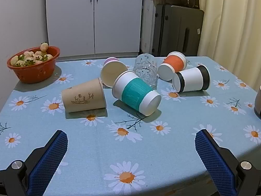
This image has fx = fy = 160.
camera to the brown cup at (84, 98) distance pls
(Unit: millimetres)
312 mm
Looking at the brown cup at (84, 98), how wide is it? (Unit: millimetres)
57 mm
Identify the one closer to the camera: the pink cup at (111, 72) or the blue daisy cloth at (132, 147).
the blue daisy cloth
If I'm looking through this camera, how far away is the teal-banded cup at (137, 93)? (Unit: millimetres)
326 mm
